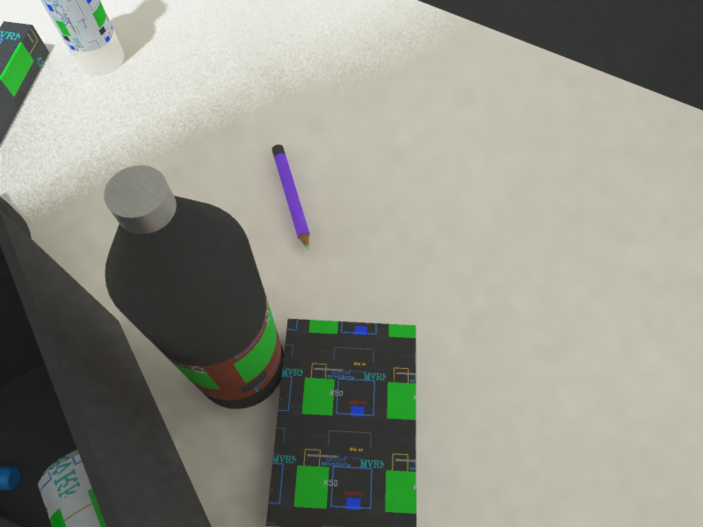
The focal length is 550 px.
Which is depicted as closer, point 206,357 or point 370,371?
point 206,357

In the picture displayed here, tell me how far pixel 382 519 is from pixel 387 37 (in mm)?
594

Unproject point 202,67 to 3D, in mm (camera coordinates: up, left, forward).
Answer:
(255, 194, 713)

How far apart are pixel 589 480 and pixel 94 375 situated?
1.418ft

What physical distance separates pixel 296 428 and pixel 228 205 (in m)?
0.268

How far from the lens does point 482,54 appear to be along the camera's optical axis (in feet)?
2.407

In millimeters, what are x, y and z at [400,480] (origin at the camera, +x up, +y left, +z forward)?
(-186, -42, 471)

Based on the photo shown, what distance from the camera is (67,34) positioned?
64.6 cm

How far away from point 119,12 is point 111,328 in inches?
19.01

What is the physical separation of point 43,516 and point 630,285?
0.612 metres

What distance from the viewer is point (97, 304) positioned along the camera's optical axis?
50.6cm

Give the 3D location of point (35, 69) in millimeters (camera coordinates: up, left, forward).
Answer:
(246, 401, 696)

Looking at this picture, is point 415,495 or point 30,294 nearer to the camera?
point 30,294

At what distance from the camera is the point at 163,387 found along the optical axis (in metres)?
0.533

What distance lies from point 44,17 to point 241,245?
0.634m

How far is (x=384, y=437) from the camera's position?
1.596 ft

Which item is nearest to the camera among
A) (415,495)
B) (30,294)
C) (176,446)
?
(30,294)

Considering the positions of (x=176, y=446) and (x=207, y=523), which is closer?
(x=207, y=523)

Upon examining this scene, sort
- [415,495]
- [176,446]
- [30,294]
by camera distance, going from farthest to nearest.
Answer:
1. [176,446]
2. [415,495]
3. [30,294]

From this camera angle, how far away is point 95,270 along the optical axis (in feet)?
1.919

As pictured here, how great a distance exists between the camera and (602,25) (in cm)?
196.5

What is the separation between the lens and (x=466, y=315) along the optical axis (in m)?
0.571

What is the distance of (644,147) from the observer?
0.671 m
